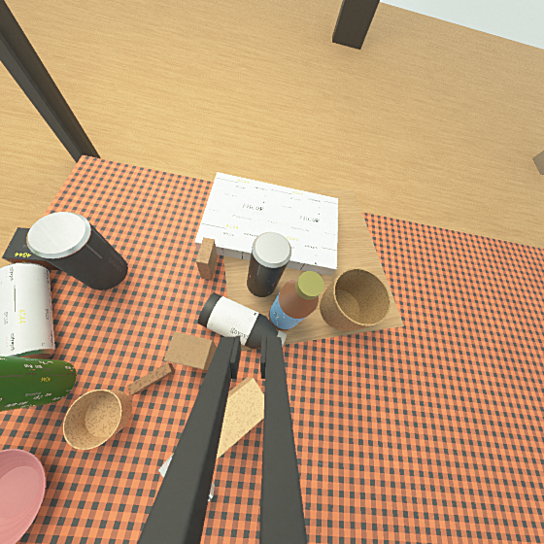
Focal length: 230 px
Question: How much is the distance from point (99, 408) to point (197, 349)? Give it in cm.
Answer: 19

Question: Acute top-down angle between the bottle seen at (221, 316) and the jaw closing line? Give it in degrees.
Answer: 23

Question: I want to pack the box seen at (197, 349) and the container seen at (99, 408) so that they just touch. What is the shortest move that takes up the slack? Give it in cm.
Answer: 8

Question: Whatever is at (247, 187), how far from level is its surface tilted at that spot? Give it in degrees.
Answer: 0

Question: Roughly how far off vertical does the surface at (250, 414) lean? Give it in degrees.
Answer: 90

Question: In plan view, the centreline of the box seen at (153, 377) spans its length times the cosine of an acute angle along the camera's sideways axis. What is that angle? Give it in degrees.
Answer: 32

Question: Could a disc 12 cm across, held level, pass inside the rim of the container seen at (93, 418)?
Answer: no

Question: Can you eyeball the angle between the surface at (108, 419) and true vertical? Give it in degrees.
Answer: 90

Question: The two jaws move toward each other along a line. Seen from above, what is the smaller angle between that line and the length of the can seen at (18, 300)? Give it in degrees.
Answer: 68

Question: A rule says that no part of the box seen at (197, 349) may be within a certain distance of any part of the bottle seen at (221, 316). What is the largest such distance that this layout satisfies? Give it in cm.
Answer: 2

